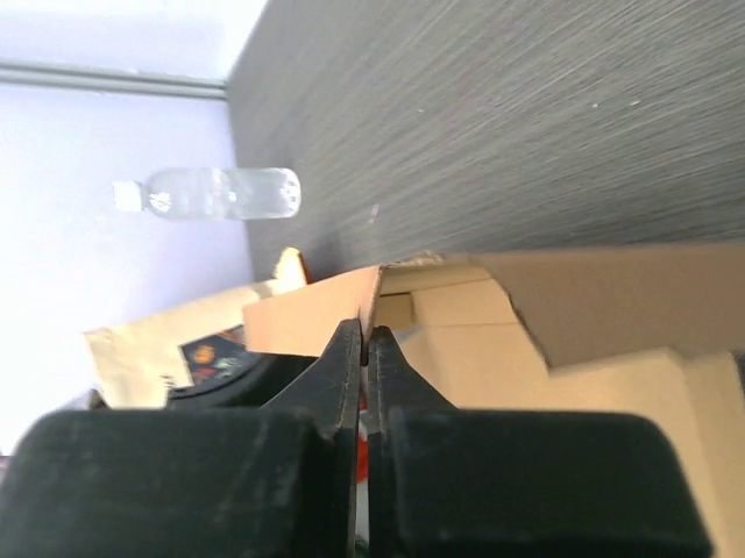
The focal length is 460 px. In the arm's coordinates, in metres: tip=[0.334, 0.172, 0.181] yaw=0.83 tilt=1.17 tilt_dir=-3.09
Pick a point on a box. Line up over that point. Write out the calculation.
Box: pixel (624, 330)
Where the gripper would land: (644, 287)
Error right in the image ~ 0.056 m, after correcting for the viewing angle (in raw pixels, the point is left of the landing spot)
Error up in the image ~ 0.007 m, after correcting for the viewing angle (in raw pixels, the point is below the landing spot)
Image right, in the arm's axes = (cos(yaw), sin(yaw)) = (cos(0.83), sin(0.83)) = (0.675, 0.738)
Image up, in the arm's axes = (-sin(yaw), cos(yaw)) = (-0.738, 0.675)
Move = error right * image right + error up * image up = 0.056 * (0.675, 0.738) + 0.007 * (-0.738, 0.675) = (0.033, 0.046) m
New position = tip + move = (0.334, 0.172) + (0.033, 0.046) = (0.367, 0.218) m
Length of the move = sqrt(0.033**2 + 0.046**2) = 0.057 m
Already lined up (within 0.02 m)? 0.057 >= 0.02, so no
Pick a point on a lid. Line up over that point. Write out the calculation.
Lid: pixel (128, 192)
Where the gripper would land: (644, 287)
Error right in the image ~ -0.439 m
Error up in the image ~ 0.051 m
Image right, in the arm's axes = (cos(yaw), sin(yaw)) = (cos(0.83), sin(0.83)) = (0.675, 0.738)
Image up, in the arm's axes = (-sin(yaw), cos(yaw)) = (-0.738, 0.675)
Move = error right * image right + error up * image up = -0.439 * (0.675, 0.738) + 0.051 * (-0.738, 0.675) = (-0.334, -0.290) m
New position = tip + move = (0.334, 0.172) + (-0.334, -0.290) = (0.000, -0.118) m
Length of the move = sqrt((-0.334)**2 + (-0.290)**2) = 0.442 m
Already lined up (within 0.02 m)? 0.442 >= 0.02, so no
